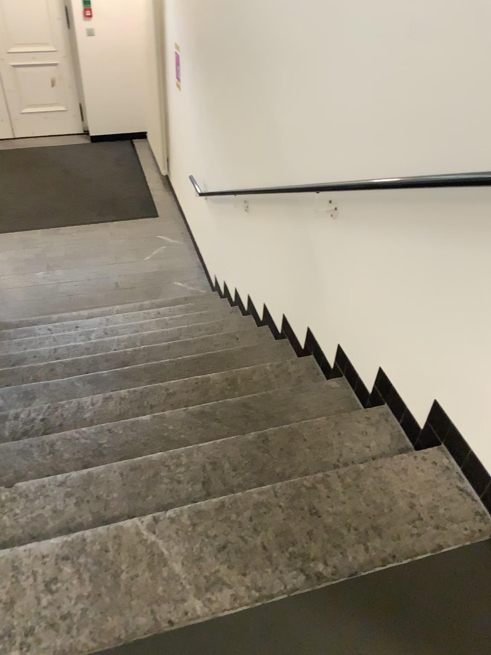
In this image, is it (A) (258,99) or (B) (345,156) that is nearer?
(B) (345,156)

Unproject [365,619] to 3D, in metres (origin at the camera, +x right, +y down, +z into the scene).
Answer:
(0.28, 0.70, 1.26)

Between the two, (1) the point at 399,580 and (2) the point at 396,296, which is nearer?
(1) the point at 399,580

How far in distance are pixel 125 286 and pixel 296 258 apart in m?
2.34

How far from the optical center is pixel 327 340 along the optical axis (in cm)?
253

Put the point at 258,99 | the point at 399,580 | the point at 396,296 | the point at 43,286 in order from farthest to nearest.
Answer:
the point at 43,286 → the point at 258,99 → the point at 396,296 → the point at 399,580

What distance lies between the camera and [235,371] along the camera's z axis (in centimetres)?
262

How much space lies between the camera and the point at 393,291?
6.07 feet

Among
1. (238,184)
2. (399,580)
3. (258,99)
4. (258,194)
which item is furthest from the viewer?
(238,184)

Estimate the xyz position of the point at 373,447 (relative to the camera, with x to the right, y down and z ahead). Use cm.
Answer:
(43, 42, 180)

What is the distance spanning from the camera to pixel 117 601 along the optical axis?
128cm

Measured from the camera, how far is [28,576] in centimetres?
132

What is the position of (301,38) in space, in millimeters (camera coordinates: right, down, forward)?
(238, -1173, 2258)

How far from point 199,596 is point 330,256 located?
1.48m

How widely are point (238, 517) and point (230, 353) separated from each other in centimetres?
151

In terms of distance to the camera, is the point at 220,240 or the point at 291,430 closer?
the point at 291,430

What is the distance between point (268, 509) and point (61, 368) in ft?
5.79

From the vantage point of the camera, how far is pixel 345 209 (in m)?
2.13

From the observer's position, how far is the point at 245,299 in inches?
148

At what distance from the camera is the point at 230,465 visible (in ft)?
5.76

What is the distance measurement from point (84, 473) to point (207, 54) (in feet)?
10.8

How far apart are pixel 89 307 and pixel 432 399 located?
3195 millimetres

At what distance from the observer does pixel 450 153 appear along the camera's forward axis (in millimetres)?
1457
